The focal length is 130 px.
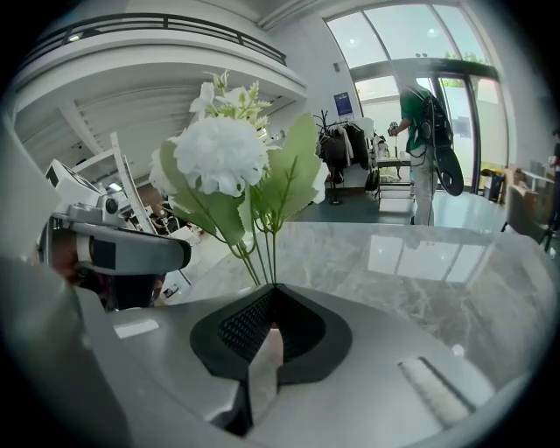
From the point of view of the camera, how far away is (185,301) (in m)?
0.30

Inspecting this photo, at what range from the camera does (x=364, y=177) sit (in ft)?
8.08

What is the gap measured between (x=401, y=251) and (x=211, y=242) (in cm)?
348.5

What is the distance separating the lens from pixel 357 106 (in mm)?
1989

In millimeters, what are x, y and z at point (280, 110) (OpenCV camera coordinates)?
(43, -2932, 2945)

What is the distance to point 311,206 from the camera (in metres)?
2.77

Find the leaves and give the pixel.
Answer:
(292, 171)

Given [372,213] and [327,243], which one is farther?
[372,213]

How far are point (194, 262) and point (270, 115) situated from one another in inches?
164.79

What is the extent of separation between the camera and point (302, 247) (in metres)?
0.41

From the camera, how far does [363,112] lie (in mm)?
2114

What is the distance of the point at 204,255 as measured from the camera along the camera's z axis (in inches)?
99.73

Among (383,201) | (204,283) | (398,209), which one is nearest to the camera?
(204,283)

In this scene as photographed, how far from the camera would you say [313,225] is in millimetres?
511

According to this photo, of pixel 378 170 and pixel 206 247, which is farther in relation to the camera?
pixel 206 247

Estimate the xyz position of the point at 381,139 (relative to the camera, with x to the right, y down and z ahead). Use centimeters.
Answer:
(190.9, -151.6, 188.6)

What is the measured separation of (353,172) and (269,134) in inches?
102.86

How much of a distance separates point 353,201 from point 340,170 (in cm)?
67.3
